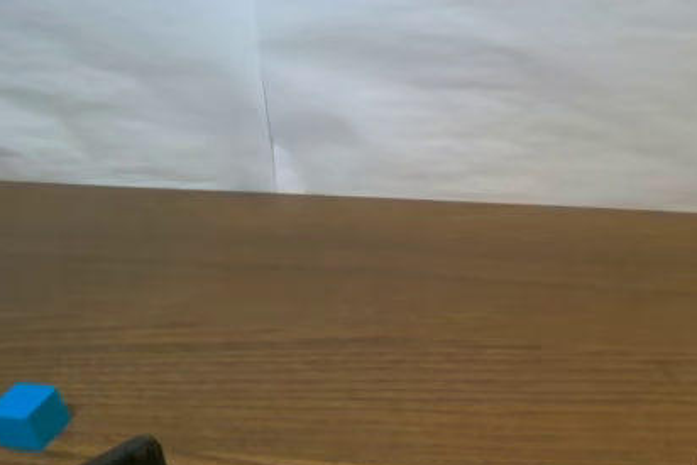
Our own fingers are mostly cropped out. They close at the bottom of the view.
1. Which side would I find the small blue cube located at 29,415 on relative to my fingers, left or right? Tell me briefly.
I'm going with left.
2. how far till the fingertips are even with the small blue cube located at 29,415
Tell me briefly.
0.158m ahead.
